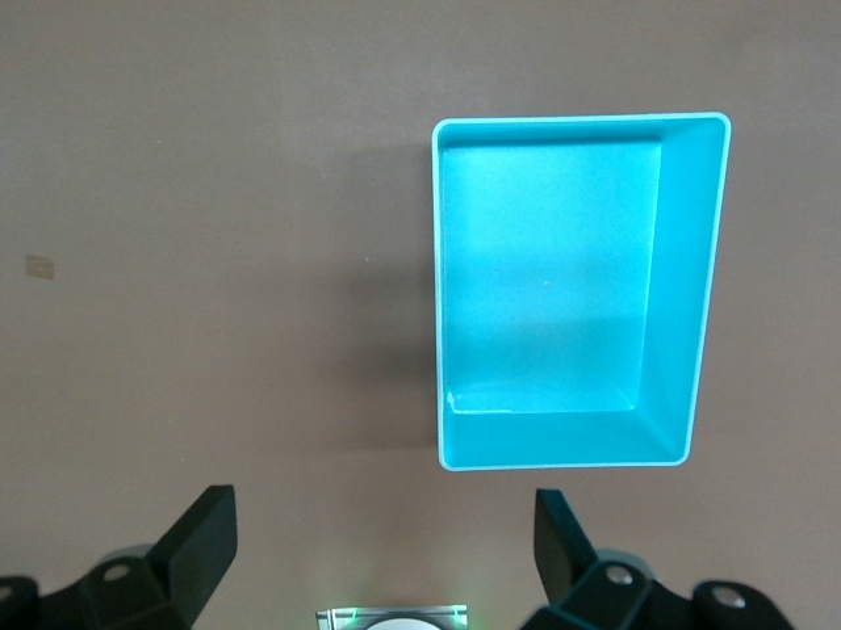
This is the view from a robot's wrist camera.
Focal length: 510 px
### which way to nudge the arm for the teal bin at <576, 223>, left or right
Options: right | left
right

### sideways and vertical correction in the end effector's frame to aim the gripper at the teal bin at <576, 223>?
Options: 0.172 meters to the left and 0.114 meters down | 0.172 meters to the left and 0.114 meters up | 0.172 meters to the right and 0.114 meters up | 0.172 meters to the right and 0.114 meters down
0.172 meters to the right and 0.114 meters up

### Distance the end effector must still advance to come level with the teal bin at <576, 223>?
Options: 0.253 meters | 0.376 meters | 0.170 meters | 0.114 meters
0.376 meters

